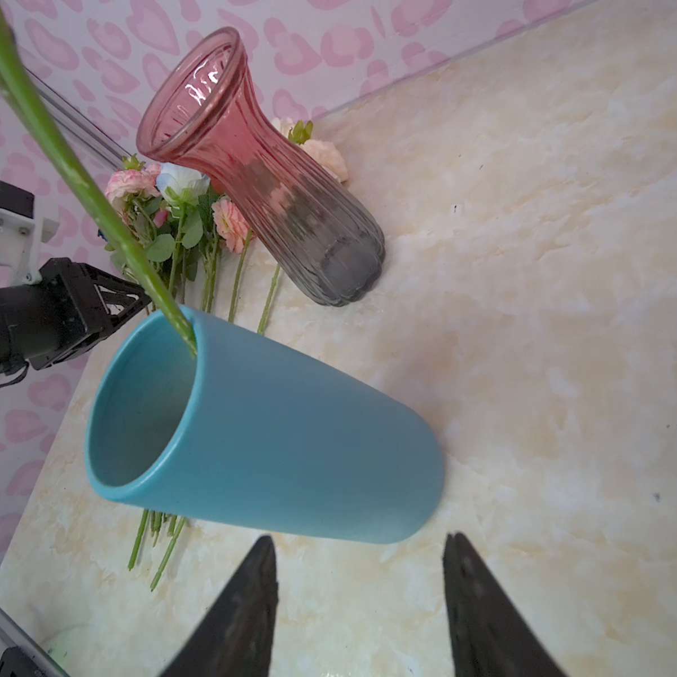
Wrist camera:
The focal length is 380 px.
Can you see if the blue vase is left of the fingertips? Yes or no?
yes
Check whether the thin green stem at (264, 318) sits less than 20 in away from the jaw tips. Yes or no?
yes
What's the range from the camera to the blue vase? Reply in plain English.
Maybe 5.5 in.
